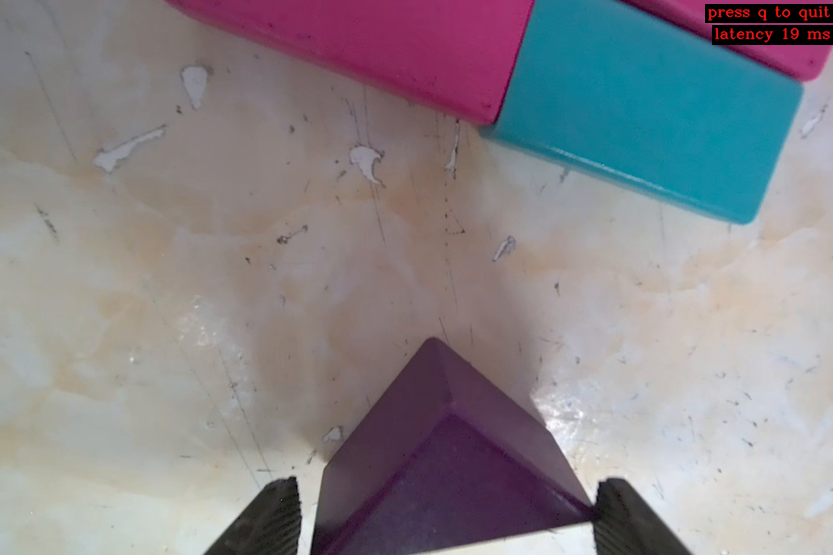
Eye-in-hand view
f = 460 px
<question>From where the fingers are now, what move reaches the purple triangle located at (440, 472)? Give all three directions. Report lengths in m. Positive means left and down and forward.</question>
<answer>+0.000, -0.015, -0.004</answer>
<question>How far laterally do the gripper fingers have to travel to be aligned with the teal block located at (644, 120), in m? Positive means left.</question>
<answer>-0.040</answer>
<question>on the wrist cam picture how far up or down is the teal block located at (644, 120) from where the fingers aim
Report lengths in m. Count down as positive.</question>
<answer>-0.069</answer>
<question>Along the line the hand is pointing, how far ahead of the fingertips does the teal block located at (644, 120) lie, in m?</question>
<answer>0.029</answer>
